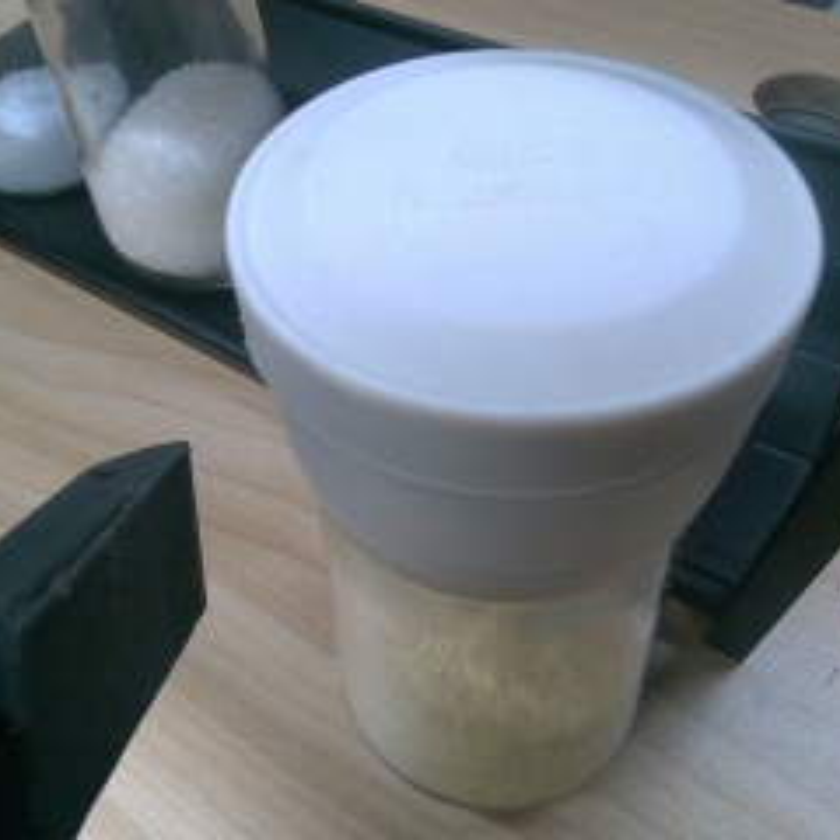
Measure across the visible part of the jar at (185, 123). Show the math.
Actual size ≈ 5.8 cm
Endpoints: (82, 157), (278, 93)
Apparent size = √((278 − 82)² + (157 − 93)²) = 206 px
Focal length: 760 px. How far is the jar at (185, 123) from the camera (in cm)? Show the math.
Depth = focal length × actual size / apparent size = 760 × 5.8 / 206 = 21.4 cm
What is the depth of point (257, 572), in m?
0.198
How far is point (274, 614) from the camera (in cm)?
19.0
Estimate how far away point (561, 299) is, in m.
0.063
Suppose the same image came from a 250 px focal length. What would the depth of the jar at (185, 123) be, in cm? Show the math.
Depth = focal length × actual size / apparent size = 250 × 5.8 / 206 = 7.0 cm
